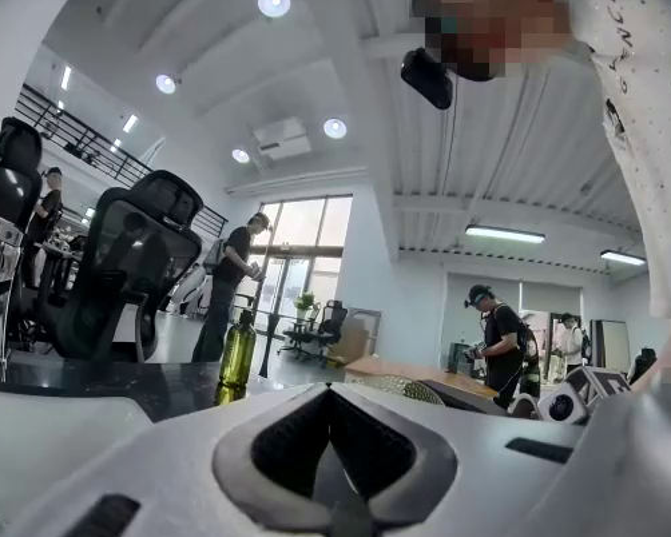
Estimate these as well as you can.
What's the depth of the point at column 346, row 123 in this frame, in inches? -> It's about 160.1 in away.
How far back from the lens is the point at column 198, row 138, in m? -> Around 4.341 m.
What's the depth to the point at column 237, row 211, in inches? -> Roughly 253.5 in.
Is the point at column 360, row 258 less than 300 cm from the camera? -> No
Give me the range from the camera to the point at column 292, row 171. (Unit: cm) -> Its depth is about 552.7 cm.
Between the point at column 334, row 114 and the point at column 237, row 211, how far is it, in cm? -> They're about 444.5 cm apart.
